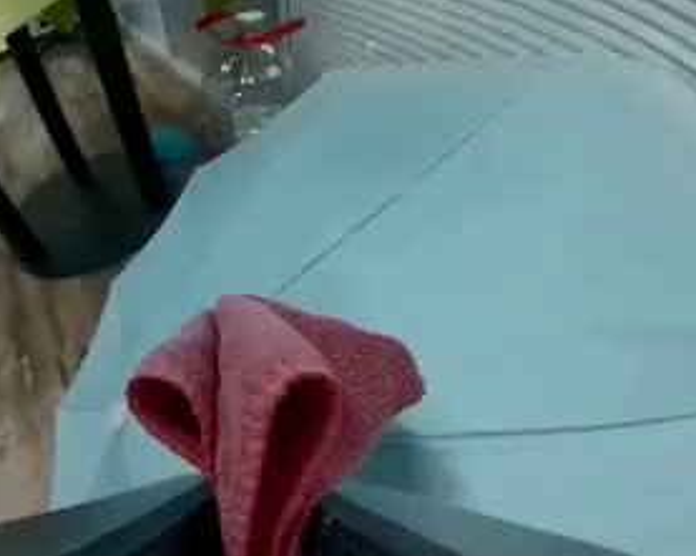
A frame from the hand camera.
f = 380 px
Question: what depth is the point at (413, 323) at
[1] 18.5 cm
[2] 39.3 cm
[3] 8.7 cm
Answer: [1]

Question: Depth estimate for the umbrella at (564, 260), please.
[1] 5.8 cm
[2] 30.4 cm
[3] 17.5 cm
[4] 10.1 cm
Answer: [3]

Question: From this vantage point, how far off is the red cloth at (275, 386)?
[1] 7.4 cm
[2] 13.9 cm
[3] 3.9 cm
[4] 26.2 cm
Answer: [1]

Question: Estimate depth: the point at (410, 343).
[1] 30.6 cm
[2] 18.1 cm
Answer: [2]

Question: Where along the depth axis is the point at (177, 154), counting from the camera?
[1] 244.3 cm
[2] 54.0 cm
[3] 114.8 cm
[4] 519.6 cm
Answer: [3]

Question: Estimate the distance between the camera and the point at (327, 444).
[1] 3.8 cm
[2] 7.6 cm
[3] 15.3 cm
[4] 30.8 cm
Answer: [2]

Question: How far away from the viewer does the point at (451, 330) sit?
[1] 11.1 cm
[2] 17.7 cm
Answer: [2]

